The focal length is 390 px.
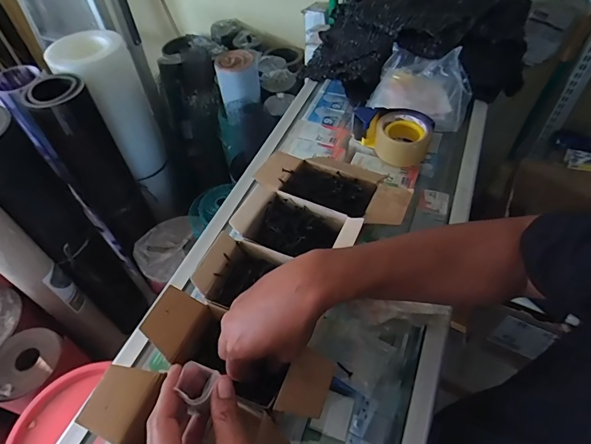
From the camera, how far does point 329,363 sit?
0.423m

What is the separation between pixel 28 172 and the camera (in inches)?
43.59

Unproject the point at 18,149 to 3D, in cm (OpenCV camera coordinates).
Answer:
(-75.5, -19.7, 106.0)

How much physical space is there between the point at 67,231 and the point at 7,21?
141.2cm

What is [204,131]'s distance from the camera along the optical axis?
58.15 inches

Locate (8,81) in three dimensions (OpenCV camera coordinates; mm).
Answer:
(-871, -426, 1179)

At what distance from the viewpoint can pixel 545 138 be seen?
50.92 inches

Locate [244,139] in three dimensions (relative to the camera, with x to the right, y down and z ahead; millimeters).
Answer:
(-132, -215, 1013)

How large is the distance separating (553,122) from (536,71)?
17.5 cm

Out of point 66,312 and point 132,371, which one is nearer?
point 132,371

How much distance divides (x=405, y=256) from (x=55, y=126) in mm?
1149

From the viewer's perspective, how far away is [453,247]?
0.383 meters

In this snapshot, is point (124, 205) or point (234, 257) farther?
point (124, 205)

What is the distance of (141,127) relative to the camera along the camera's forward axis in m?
1.438

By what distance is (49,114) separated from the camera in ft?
3.552

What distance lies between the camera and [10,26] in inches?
76.98

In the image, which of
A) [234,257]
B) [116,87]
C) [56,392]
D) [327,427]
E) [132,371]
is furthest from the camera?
[116,87]

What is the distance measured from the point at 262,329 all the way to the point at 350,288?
0.088 m

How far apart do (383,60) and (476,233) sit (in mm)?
583

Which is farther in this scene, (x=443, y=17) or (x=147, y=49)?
(x=147, y=49)

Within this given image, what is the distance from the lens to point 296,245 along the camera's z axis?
503 mm

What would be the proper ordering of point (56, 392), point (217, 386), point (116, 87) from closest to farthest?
point (217, 386), point (56, 392), point (116, 87)

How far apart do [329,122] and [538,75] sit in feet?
2.533
